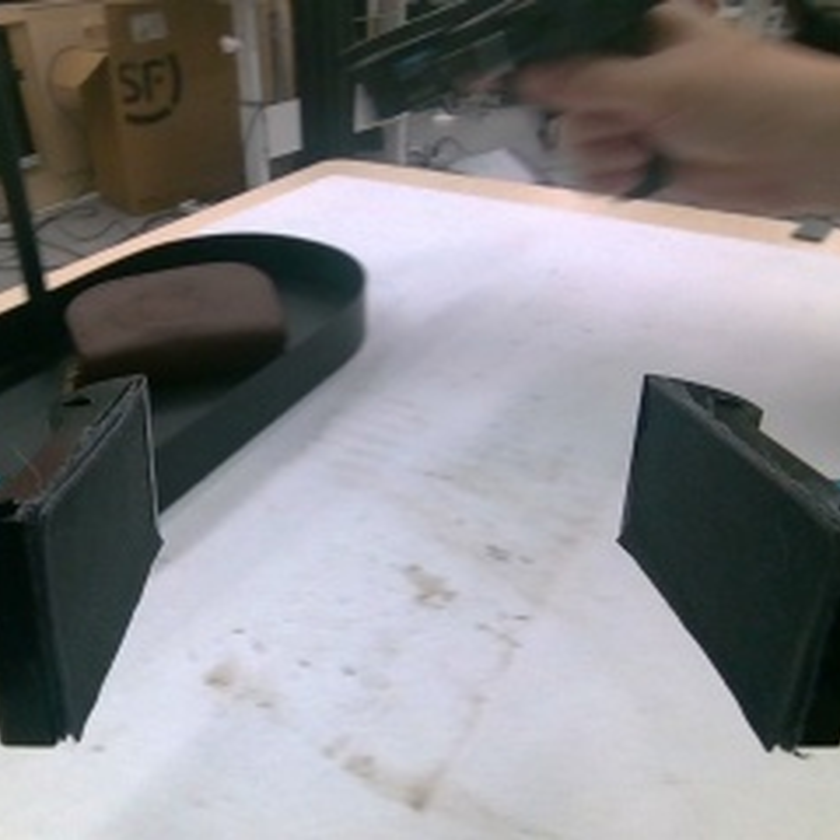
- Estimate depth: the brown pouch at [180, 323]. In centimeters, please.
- The depth is 37.2 cm.
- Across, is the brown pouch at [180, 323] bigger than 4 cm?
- yep
